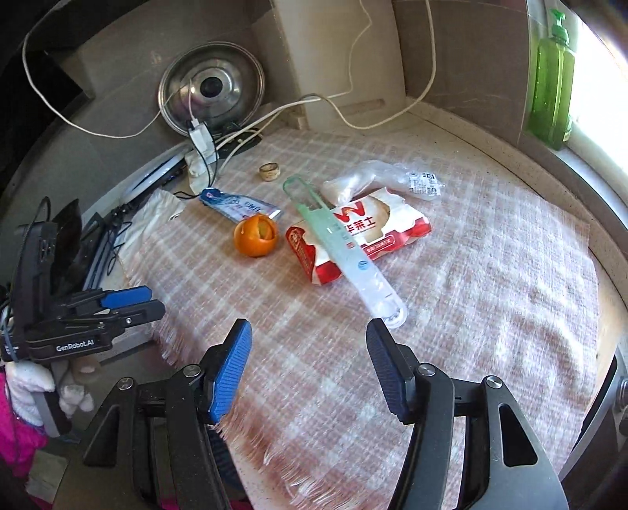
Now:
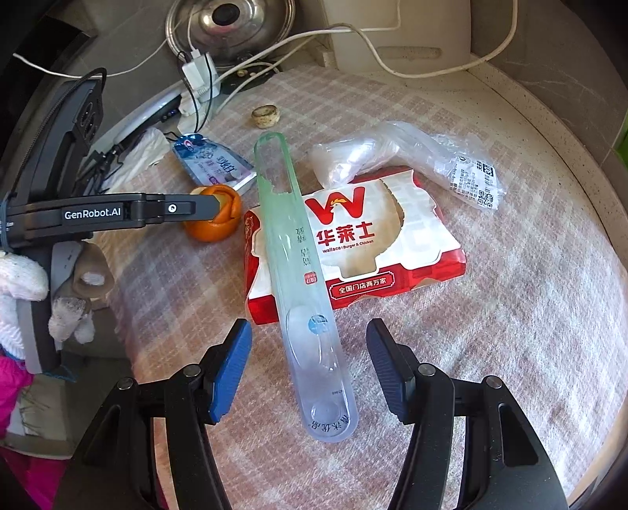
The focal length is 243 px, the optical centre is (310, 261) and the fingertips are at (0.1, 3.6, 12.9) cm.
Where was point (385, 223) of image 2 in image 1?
[379, 215]
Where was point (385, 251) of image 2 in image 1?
[384, 226]
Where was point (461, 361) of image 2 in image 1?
[449, 277]
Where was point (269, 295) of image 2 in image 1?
[328, 261]
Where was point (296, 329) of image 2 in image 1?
[352, 271]
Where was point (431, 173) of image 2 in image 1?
[396, 185]
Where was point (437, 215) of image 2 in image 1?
[407, 203]
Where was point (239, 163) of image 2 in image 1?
[262, 205]
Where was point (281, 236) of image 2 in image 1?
[325, 230]
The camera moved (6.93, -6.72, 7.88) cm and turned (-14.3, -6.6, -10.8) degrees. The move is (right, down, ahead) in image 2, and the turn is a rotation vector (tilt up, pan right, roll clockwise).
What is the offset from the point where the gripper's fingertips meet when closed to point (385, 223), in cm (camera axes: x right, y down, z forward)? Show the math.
Match in image 1: (379, 215)
Lens distortion: small
Without the rotation = (379, 215) rotated by (14.3, 6.6, 10.8) degrees = (432, 163)
Disparity in y = 163 - 223 = -60 px
Pixels from centre = 163 - 261 = -98 px
Depth = (focal length * move down - pixels from centre * move ahead) / disparity = (243 * (-6.72) - (-98) * 7.88) / (-60) = (-1632.96 - (-772.24)) / (-60) = -860.72 / (-60) = 14.3 cm
Right of the camera ~ 4.7 cm
Down from the camera ~ -2.3 cm
From the fingertips = (right, down, depth) - fingertips = (4.7, -2.3, 14.3) - (0.1, 3.6, 12.9) = (4.6, -5.9, 1.4) cm
Between the fingers? no
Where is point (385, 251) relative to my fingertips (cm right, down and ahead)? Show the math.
Match in image 1: (384, 226)
Lens distortion: small
Without the rotation = (384, 226) rotated by (14.3, 6.6, 10.8) degrees = (434, 177)
Disparity in y = 177 - 251 = -74 px
Pixels from centre = 177 - 261 = -84 px
Depth = (focal length * move down - pixels from centre * move ahead) / disparity = (243 * (-6.72) - (-84) * 7.88) / (-74) = (-1632.96 - (-661.92)) / (-74) = -971.04 / (-74) = 13.1 cm
Right of the camera ~ 4.2 cm
Down from the camera ~ -0.5 cm
From the fingertips = (right, down, depth) - fingertips = (4.2, -0.5, 13.1) - (0.1, 3.6, 12.9) = (4.1, -4.1, 0.2) cm
Between the fingers? no
